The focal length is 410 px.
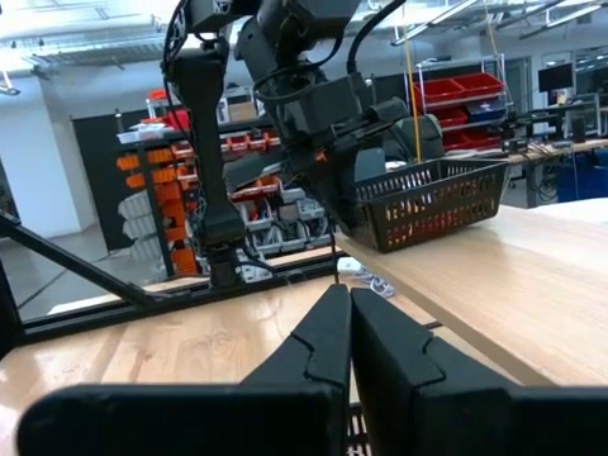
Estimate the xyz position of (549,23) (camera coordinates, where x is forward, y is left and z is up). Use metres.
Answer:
(4.771, -2.899, 2.420)

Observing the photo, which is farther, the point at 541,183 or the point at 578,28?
the point at 578,28

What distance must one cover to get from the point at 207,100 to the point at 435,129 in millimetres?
2912

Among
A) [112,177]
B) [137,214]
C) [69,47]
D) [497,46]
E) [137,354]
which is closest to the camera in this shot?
[137,354]

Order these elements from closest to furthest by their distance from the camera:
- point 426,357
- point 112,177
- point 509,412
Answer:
point 509,412, point 426,357, point 112,177

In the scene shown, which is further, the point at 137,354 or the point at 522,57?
the point at 522,57

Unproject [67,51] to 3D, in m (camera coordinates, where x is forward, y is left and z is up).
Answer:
(4.226, 2.450, 1.831)

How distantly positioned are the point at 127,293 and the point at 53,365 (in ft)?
0.522

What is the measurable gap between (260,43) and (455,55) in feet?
17.040

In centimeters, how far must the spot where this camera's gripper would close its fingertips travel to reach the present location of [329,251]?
74.3

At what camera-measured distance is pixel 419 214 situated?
0.365 metres

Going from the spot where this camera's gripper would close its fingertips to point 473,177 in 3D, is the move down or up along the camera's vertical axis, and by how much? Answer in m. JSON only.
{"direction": "up", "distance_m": 0.065}

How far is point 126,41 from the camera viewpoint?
422.2cm

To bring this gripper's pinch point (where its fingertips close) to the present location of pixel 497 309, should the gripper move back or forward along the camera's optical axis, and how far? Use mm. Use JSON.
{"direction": "forward", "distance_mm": 122}

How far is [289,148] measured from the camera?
0.376 metres

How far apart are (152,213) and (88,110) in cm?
257.3

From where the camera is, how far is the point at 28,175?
4470 millimetres

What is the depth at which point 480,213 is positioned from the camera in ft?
1.267

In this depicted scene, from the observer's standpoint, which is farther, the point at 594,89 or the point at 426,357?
the point at 594,89

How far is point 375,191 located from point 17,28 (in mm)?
4789

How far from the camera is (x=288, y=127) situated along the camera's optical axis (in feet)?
1.211

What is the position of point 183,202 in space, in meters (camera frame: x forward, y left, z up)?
(2.676, 0.791, 0.169)

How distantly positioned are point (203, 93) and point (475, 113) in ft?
14.689

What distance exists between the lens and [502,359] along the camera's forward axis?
0.198 meters

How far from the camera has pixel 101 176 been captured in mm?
3633

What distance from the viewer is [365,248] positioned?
38.8 centimetres

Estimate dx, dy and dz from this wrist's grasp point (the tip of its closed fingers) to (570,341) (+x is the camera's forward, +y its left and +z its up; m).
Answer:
(0.082, -0.115, -0.035)
